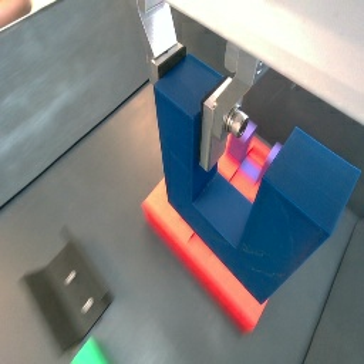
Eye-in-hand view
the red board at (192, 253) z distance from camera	0.358 meters
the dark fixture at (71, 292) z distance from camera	0.376 meters
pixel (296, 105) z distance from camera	0.446 meters
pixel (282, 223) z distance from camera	0.098 meters
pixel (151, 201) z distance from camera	0.395 meters
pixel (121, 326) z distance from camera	0.362 meters
